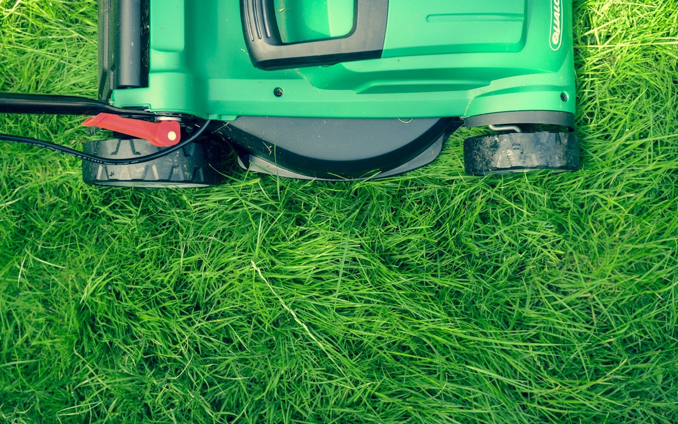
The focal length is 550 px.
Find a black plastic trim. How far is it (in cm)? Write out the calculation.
Position in the image: (338, 143)
Opposite edges: (220, 133), (456, 129)
Apparent size = √((456 - 220)² + (133 - 129)²) = 236 px
Physical size ≈ 29.8 cm
Distance = focal length · physical size / apparent size = 550 · 29.8 / 236 = 69.4 cm
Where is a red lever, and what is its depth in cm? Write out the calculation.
Position in the image: (140, 129)
Opposite edges: (83, 122), (180, 136)
Apparent size = √((180 - 83)² + (136 - 122)²) = 98 px
Physical size ≈ 11.5 cm
Distance = focal length · physical size / apparent size = 550 · 11.5 / 98 = 64.5 cm
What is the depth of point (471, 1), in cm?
60.3
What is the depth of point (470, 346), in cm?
75.0
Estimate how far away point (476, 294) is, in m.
0.76
